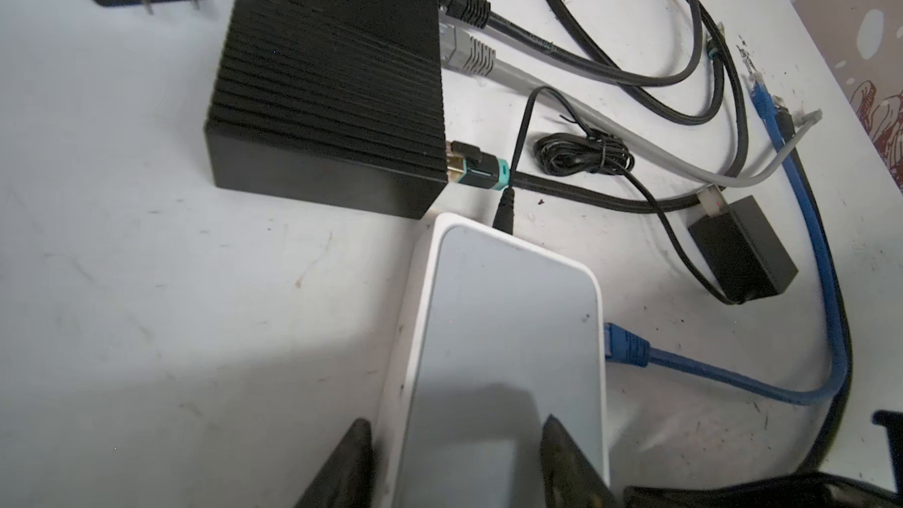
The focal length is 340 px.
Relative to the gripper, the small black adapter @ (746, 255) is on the right.
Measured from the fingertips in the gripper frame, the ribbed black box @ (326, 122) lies 3 cm left, 7 cm up and 4 cm forward.
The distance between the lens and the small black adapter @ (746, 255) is 19 cm.
